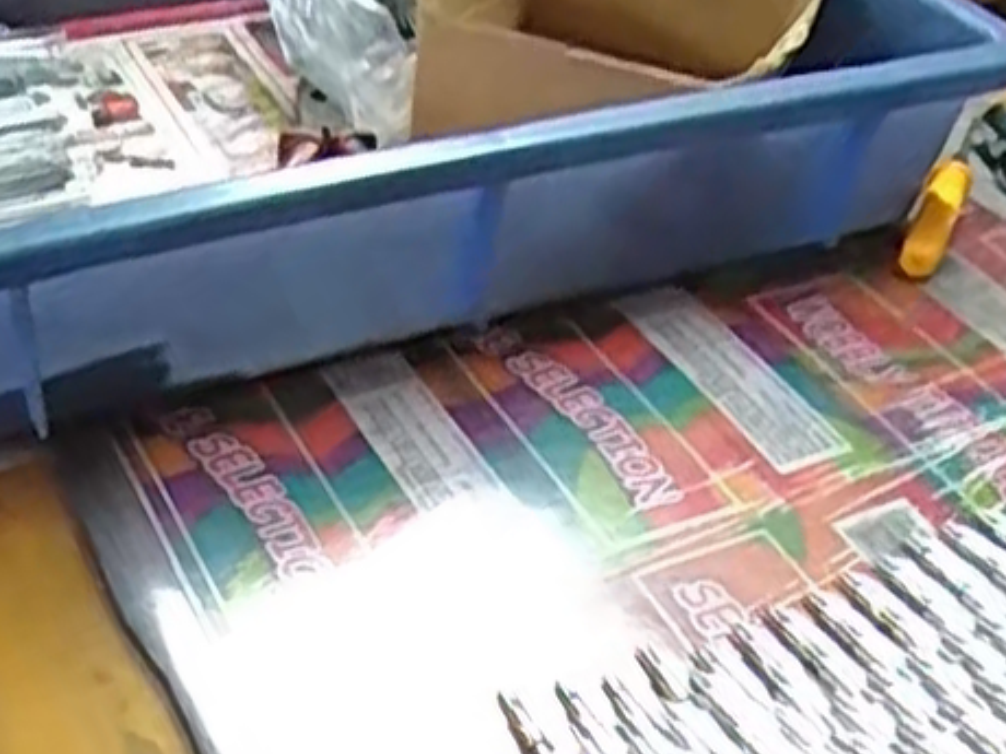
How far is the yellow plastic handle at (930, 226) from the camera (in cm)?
51.7
